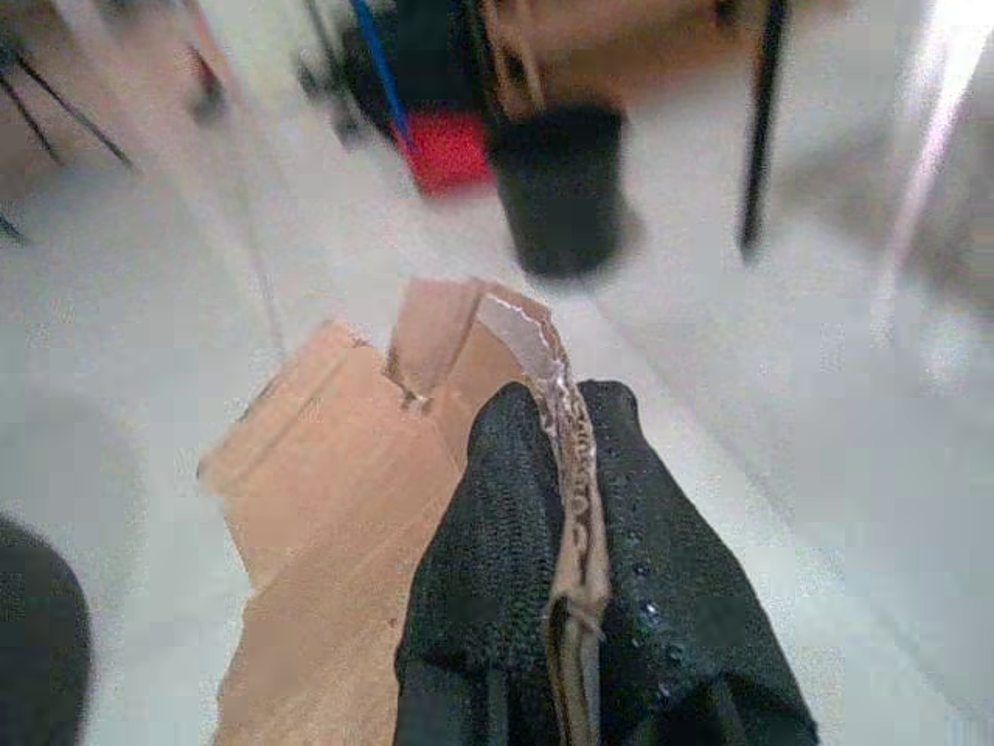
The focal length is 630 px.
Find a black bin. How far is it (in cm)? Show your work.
Location: (556, 177)
Opposite edges: (505, 209), (618, 176)
Span in the image = sqrt((618 - 505)**2 + (209 - 176)**2) = 118 px
Real span ~ 19.5 cm
Depth = focal length * real span / span in the image = 630 * 19.5 / 118 = 104.1 cm
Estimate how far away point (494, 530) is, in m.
0.065
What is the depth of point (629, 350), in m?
1.006
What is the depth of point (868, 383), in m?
0.894
